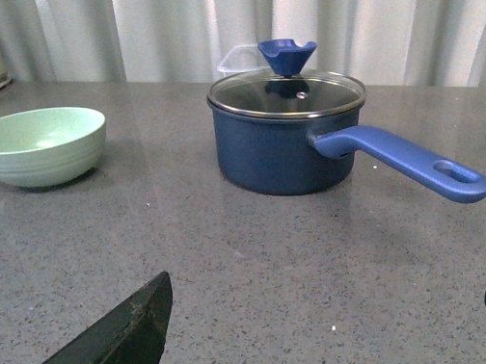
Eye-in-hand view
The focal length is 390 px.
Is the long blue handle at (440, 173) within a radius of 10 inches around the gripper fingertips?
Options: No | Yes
Yes
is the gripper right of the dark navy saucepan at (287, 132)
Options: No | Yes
Yes
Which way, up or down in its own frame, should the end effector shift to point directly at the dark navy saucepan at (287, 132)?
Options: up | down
down
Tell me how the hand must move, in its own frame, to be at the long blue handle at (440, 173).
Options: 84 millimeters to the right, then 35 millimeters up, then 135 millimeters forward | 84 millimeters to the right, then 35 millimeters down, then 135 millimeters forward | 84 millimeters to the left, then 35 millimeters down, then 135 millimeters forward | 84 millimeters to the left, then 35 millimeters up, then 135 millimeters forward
84 millimeters to the right, then 35 millimeters down, then 135 millimeters forward
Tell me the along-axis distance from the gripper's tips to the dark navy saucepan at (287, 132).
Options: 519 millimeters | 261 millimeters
261 millimeters
